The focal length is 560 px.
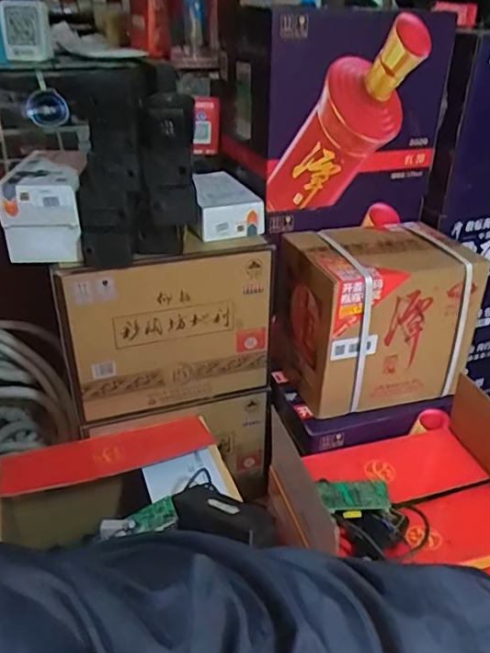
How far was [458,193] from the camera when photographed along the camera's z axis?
3.702ft

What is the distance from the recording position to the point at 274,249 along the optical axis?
1025 mm

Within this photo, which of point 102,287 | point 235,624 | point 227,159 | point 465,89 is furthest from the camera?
point 227,159

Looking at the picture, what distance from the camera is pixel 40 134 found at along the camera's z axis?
1.263 m

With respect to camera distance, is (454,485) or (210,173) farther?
(210,173)

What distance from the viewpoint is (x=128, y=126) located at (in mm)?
825

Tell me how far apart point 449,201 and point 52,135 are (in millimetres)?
868

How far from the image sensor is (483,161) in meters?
1.108

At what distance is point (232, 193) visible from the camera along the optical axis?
1.049 meters

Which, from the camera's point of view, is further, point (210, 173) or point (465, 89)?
point (210, 173)

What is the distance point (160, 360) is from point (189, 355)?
0.057 m

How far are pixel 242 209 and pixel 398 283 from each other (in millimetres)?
309

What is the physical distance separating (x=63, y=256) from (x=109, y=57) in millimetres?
490

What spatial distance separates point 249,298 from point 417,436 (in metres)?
0.427

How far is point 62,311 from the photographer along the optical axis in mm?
950

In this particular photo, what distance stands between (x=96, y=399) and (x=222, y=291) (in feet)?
1.001

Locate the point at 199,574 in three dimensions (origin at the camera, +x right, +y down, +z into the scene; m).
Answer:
(-0.021, 0.117, 0.263)

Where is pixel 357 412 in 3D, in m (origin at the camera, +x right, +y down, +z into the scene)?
(0.216, 0.166, 1.075)

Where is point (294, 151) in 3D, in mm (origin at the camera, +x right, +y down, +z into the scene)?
(90, -317, 1028)

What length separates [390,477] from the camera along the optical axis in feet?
3.299

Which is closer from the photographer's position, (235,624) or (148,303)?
(235,624)

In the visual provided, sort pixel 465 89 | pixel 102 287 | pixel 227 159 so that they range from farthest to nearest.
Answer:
pixel 227 159 → pixel 465 89 → pixel 102 287

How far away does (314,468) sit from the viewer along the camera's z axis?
1.032 metres
